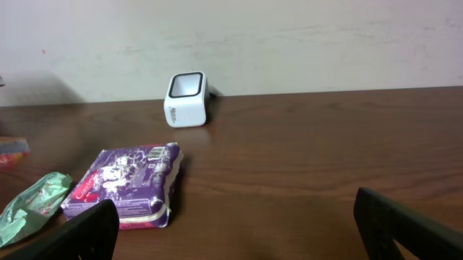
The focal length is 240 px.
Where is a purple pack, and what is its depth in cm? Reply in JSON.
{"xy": [129, 177], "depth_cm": 29.8}
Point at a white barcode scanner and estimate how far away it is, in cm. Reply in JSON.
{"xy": [187, 97], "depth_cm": 49.4}
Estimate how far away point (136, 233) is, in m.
0.296
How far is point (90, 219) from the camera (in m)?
0.079
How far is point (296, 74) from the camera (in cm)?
57.1
